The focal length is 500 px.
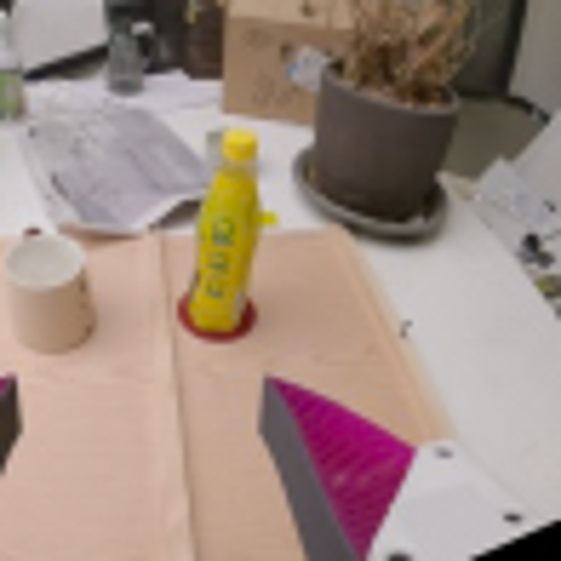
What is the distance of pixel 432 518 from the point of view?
0.092 metres

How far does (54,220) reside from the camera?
627 millimetres

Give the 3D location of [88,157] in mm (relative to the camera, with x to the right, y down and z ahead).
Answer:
(-318, -205, 778)

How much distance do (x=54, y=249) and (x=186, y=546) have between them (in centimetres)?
33.2

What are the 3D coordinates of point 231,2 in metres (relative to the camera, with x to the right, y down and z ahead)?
(-0.073, -0.547, 0.888)

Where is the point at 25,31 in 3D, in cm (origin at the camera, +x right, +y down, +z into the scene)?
(-94.0, -94.8, 155.8)

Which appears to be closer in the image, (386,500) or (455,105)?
(386,500)

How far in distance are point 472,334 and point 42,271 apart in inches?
21.19

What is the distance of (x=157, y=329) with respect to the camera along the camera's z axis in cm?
52.5

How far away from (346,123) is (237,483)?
1.598ft

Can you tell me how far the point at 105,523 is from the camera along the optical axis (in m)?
0.370

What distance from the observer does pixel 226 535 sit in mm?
388

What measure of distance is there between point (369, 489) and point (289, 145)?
0.886m

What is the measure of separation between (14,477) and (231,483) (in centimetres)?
19.3

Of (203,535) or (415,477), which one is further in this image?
(203,535)

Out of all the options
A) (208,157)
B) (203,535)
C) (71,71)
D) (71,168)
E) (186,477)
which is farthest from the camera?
(71,71)

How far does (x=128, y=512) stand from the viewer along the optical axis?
383mm

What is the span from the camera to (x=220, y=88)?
3.627 feet

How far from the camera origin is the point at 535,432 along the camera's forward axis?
1.713 feet

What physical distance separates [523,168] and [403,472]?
1686mm

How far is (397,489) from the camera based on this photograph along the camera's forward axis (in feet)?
0.348

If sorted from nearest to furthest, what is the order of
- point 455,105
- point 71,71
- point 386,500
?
point 386,500 < point 455,105 < point 71,71

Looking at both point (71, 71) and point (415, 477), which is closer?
point (415, 477)
